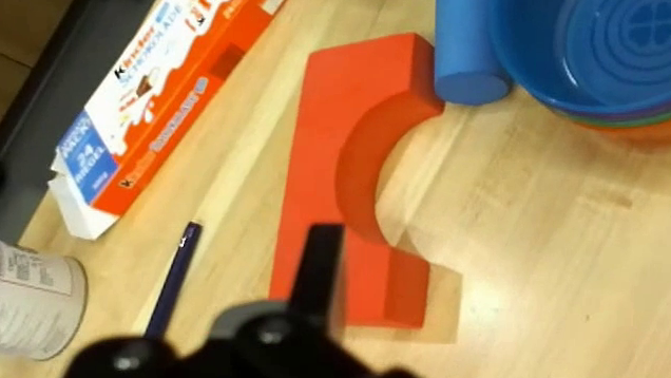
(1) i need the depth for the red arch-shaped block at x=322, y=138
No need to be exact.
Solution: 44 centimetres
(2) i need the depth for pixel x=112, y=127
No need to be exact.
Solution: 60 centimetres
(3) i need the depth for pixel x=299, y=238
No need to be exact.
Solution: 43 centimetres
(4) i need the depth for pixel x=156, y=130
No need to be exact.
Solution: 57 centimetres
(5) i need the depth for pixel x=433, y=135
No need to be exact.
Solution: 43 centimetres
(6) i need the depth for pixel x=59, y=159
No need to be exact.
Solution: 64 centimetres
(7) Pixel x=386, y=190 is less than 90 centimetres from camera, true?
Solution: Yes
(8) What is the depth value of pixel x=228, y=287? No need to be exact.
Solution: 51 centimetres
